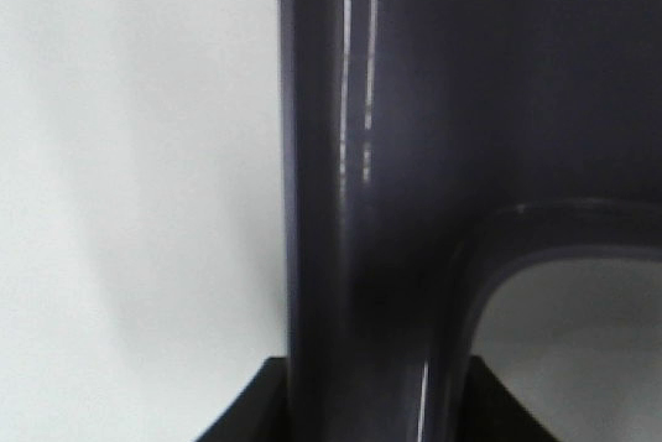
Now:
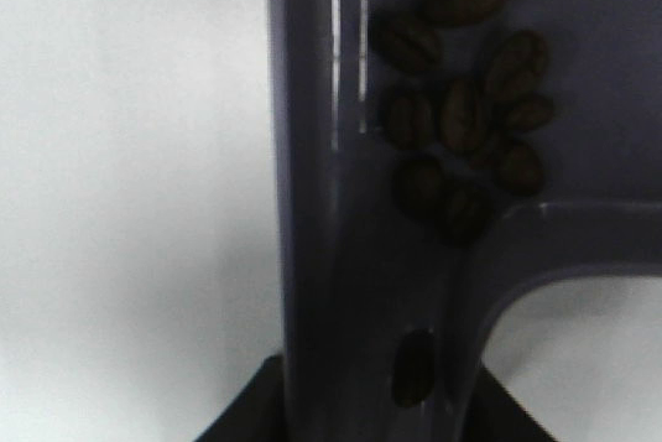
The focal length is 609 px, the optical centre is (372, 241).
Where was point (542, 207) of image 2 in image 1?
moved
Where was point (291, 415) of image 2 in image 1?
on the gripper
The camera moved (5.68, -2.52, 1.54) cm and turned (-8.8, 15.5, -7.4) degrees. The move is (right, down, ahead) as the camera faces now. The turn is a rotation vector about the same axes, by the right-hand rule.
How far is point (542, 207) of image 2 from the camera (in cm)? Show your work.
Same point in image 1: it moved, so can't triangulate
Depth by eye ≈ 12.6 cm
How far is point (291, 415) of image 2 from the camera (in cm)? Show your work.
Same point in image 1: it moves with the camera, so can't triangulate
Depth by eye ≈ 10.9 cm
